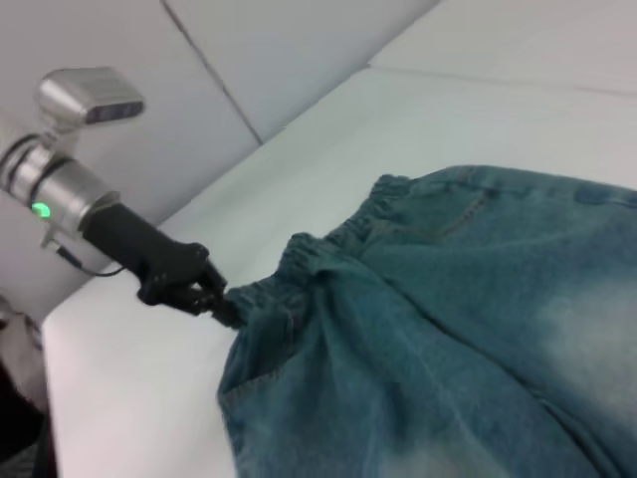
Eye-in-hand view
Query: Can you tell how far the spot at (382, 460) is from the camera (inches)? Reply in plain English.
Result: The distance between the lens and the spot at (382, 460) is 14.4 inches.
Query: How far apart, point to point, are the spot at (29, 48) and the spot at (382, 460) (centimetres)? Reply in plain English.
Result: In the real scene, the spot at (29, 48) and the spot at (382, 460) are separated by 61.8 centimetres, point to point.
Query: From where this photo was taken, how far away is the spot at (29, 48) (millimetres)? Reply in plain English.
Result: From the lens, the spot at (29, 48) is about 703 millimetres away.
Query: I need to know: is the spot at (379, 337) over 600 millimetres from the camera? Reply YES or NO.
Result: NO
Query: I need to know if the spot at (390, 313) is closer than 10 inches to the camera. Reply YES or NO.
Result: NO
